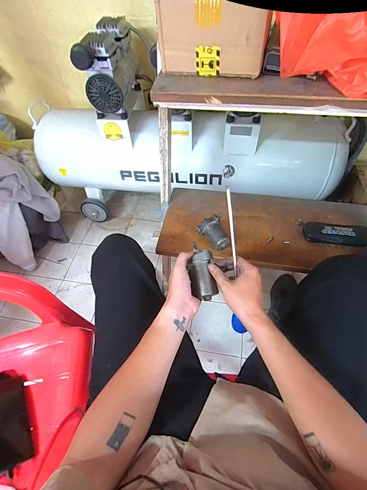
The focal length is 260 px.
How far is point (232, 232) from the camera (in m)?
0.473
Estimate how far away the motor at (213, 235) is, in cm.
72.9
